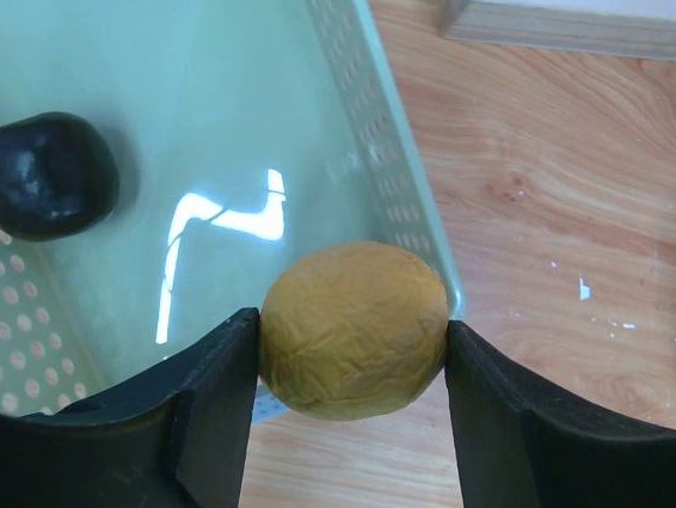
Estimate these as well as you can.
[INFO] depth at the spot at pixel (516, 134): 0.286 metres.
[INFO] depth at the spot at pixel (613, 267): 0.297 metres.
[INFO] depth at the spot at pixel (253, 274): 0.278 metres.
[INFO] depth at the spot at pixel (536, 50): 0.283 metres.
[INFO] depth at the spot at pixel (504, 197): 0.288 metres.
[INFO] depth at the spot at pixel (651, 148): 0.293 metres.
